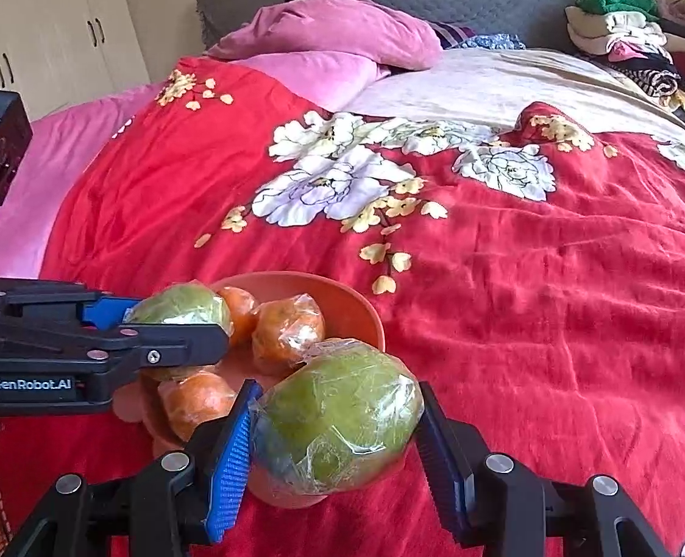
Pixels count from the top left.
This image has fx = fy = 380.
[request] From the camera's point of view, which is nearer: the spot at pixel (436,532) or the spot at pixel (210,127)?
[reply] The spot at pixel (436,532) is nearer.
[request] Estimate the camera's range to the spot at pixel (322,321).
[reply] Approximately 0.208 m.
[request] Is the spot at pixel (632,152) less than 0.27 m out from the lens? Return a boolean.
[reply] False
[request] What's the camera's distance to the spot at pixel (385,376)?
[reply] It's about 0.096 m away.
[request] What distance separates the spot at pixel (334,52) from the camera?
[reply] 0.731 m or so.
[request] Between the spot at pixel (334,52) and the spot at pixel (436,532), how far is it?
[reply] It comes to 0.865 m.
[request] What's the depth to the spot at pixel (274,537)?
[reply] Roughly 0.133 m from the viewpoint.
[request] Next, the distance between the spot at pixel (274,537) and the spot at pixel (322,321).
[reply] Roughly 0.118 m.
